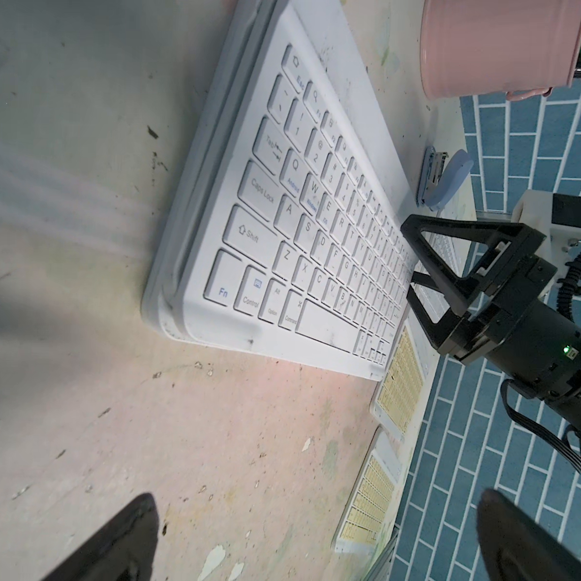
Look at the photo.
<question>Please estimate how far the pink metal pen cup at pixel (496, 44) lies ahead of the gripper tips along its pointing axis. In centimeters, please. Number only.</question>
<answer>25.1</answer>
<question>Could you tell me how far to the left or right the pink metal pen cup at pixel (496, 44) is from the fingers? In centimeters, please.</question>
<answer>13.9 right</answer>
<question>As viewed from the wrist camera, by how much is the pink metal pen cup at pixel (496, 44) above or below the gripper's line? In centimeters, please.</question>
<answer>14.6 up</answer>
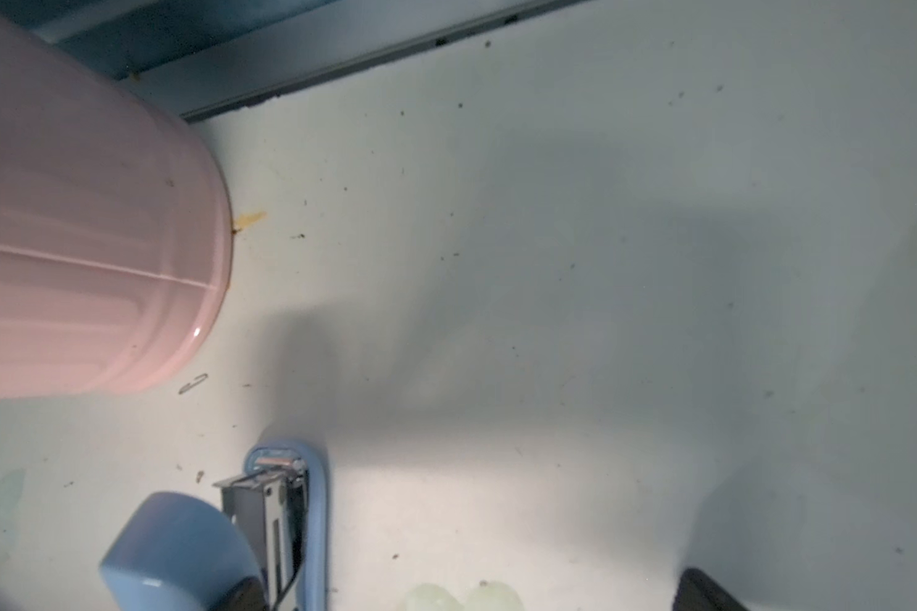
<question>Please estimate how far the pink pen cup at pixel (23, 226) lies ahead of the gripper tips along its pointing axis. In centimeters, please. Number only.</question>
<answer>1.7</answer>
<question>Could you tell me how far to the left or right the blue stapler at pixel (222, 566) is from the fingers? In centimeters, please.</question>
<answer>4.9 left</answer>
<question>As viewed from the wrist camera, by how much is the blue stapler at pixel (222, 566) above or below the gripper's line? In centimeters, please.</question>
<answer>1.4 up</answer>
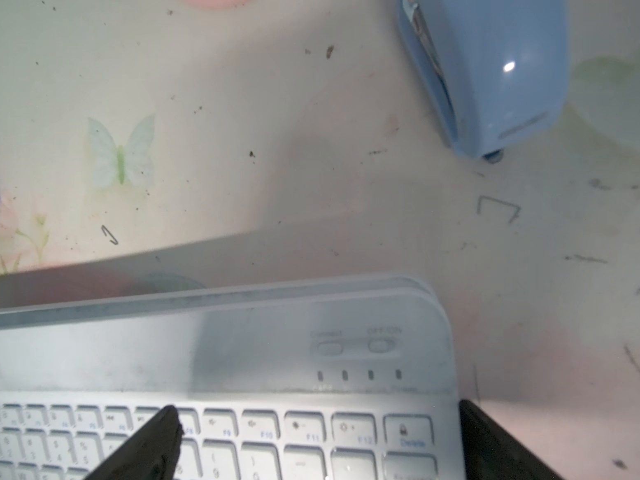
<question>Please estimate how far the light blue plastic stapler at pixel (496, 77) lies ahead of the gripper tips along its pointing axis. In centimeters, please. Number only.</question>
<answer>1.2</answer>
<question>Could you tell me how far to the left or right the light blue plastic stapler at pixel (496, 77) is from the fingers? In centimeters, please.</question>
<answer>4.3 right</answer>
<question>As viewed from the wrist camera, by how much is the light blue plastic stapler at pixel (496, 77) above or below the gripper's line? In centimeters, please.</question>
<answer>9.4 up</answer>
